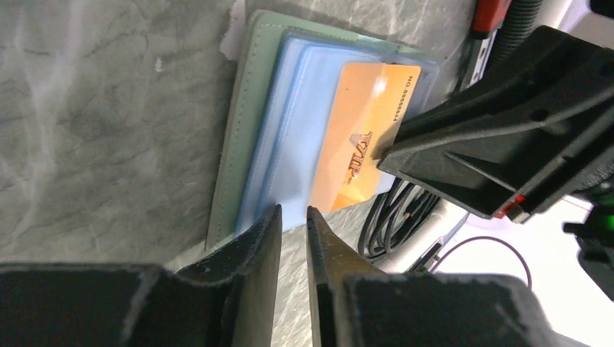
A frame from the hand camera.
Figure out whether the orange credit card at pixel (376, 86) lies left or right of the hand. right
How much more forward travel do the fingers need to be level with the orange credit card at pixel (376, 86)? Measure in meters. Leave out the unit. 0.050
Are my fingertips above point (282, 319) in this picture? yes
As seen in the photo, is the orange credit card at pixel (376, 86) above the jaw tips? yes
